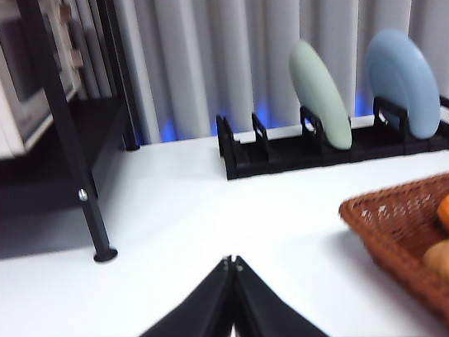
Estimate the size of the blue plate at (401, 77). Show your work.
Physical span ≈ 16.5 cm
Edge pixels: (370, 44), (439, 115)
Span in pixels = √((439 - 370)² + (115 - 44)²) = 99 px
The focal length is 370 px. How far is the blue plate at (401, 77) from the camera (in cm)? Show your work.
Distance from the camera = focal length × physical span / span in pixels = 370 × 16.5 / 99 = 61.7 cm
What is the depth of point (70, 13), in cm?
68.6
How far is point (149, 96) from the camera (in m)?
0.767
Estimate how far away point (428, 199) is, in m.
0.436
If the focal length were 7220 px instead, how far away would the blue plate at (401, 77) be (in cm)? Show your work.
Distance from the camera = focal length × physical span / span in pixels = 7220 × 16.5 / 99 = 1203.3 cm
